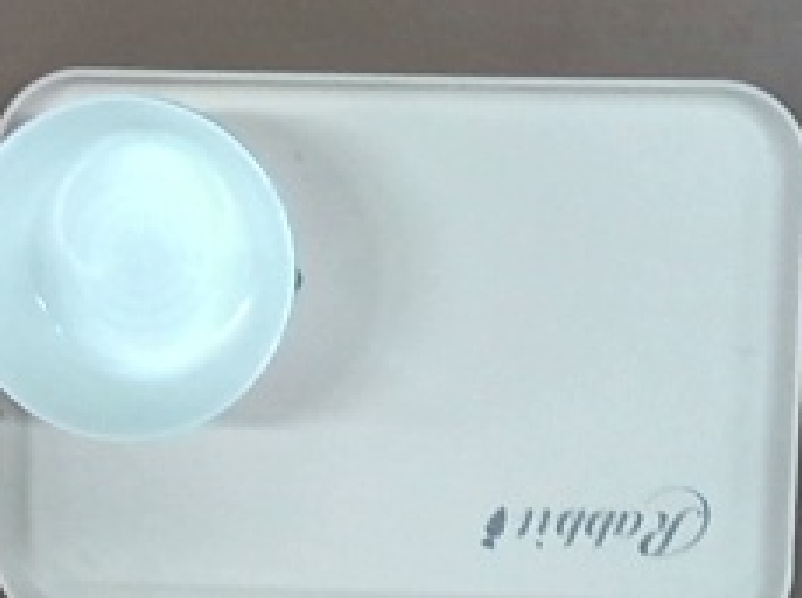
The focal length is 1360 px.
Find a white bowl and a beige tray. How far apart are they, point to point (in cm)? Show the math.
White bowl: at (127, 264), depth ≈ 50.5 cm
Beige tray: at (555, 365), depth ≈ 51.6 cm
Difference across the image ≈ 16.6 cm
Depth difference = 51.6 - 50.5 = 1.1 cm
Distance = √(difference across the image² + depth difference²) = √(16.6² + 1.1²) = 16.6 cm
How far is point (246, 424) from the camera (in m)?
0.523
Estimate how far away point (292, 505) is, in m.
0.525
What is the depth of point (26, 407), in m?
0.480
